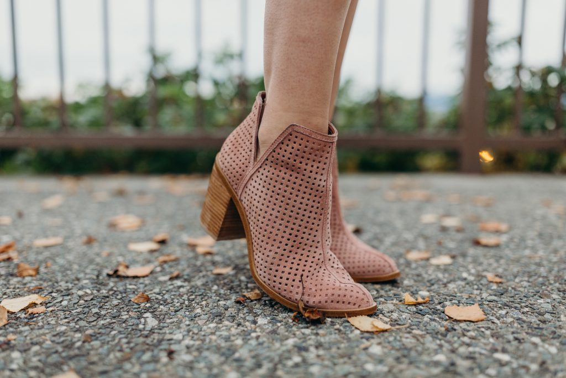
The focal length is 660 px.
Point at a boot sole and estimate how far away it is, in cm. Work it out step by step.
Position in the image: (237, 227)
Edge pixels: (207, 191), (336, 316)
Span in the image = sqrt((336 - 207)^2 + (316 - 191)^2) = 180 px
Physical span ≈ 20.0 cm
Depth = focal length * physical span / span in the image = 660 * 20.0 / 180 = 73.3 cm
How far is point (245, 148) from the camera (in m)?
0.708
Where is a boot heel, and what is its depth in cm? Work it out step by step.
Position in the image: (220, 210)
Edge pixels: (214, 163), (228, 239)
Span in the image = sqrt((228 - 214)^2 + (239 - 163)^2) = 77 px
Physical span ≈ 8.6 cm
Depth = focal length * physical span / span in the image = 660 * 8.6 / 77 = 73.7 cm
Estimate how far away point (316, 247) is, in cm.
67.7
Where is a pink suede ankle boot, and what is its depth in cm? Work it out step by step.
Position in the image: (283, 216)
Edge pixels: (241, 124), (329, 315)
Span in the image = sqrt((329 - 241)^2 + (315 - 124)^2) = 210 px
Physical span ≈ 21.4 cm
Depth = focal length * physical span / span in the image = 660 * 21.4 / 210 = 67.3 cm
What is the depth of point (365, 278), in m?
0.748
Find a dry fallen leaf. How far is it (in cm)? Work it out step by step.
Position in the image: (131, 270)
Edge pixels: (107, 273), (152, 269)
Span in the image = sqrt((152 - 107)^2 + (273 - 269)^2) = 45 px
Physical span ≈ 5.3 cm
Depth = focal length * physical span / span in the image = 660 * 5.3 / 45 = 77.7 cm
